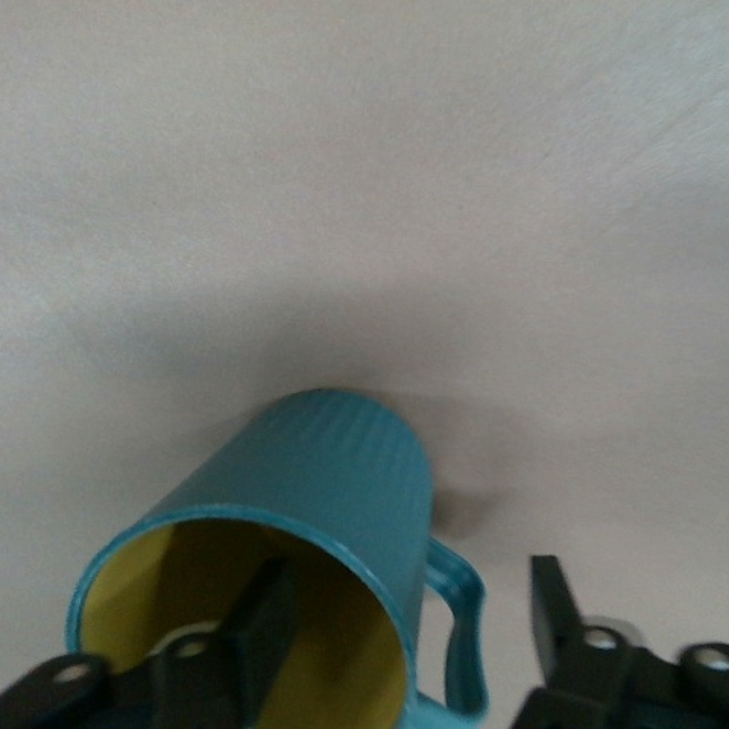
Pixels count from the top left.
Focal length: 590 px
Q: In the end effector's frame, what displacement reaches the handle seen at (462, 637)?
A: Right: 15 millimetres, down: 33 millimetres, forward: 26 millimetres
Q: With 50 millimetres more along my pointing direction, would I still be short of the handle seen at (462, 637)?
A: No
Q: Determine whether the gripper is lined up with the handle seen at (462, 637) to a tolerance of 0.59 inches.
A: No
